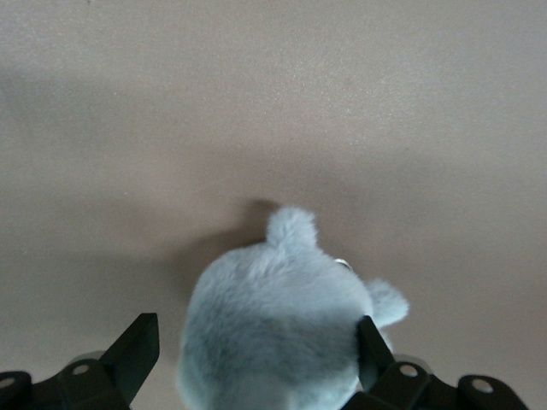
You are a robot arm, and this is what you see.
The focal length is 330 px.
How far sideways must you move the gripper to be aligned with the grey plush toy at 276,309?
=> 1.1 cm right
